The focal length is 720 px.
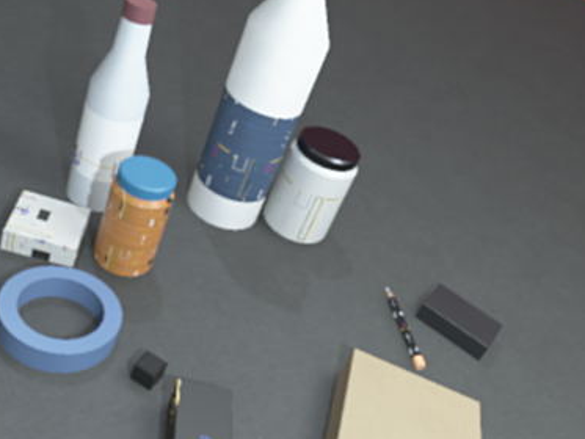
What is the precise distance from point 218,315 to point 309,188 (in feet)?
0.630

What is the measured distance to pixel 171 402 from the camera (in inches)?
23.31

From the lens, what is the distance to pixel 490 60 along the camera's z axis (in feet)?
5.836

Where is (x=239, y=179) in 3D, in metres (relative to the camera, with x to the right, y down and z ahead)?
(-0.060, -0.045, 0.807)

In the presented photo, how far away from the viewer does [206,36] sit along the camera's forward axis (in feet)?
4.182

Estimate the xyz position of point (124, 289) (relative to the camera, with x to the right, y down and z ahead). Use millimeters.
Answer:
(-166, 69, 704)

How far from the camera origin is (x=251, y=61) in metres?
0.740

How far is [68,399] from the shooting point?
57.9cm

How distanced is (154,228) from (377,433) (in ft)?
0.912

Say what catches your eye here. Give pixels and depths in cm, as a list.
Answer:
- box (458, 322): 82.6 cm

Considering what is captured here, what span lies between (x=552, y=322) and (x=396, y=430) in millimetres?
402

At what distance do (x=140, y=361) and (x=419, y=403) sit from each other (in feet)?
0.848

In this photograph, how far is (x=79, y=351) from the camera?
59.1 cm

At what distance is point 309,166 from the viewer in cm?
81.6

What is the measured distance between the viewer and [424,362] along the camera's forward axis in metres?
0.768
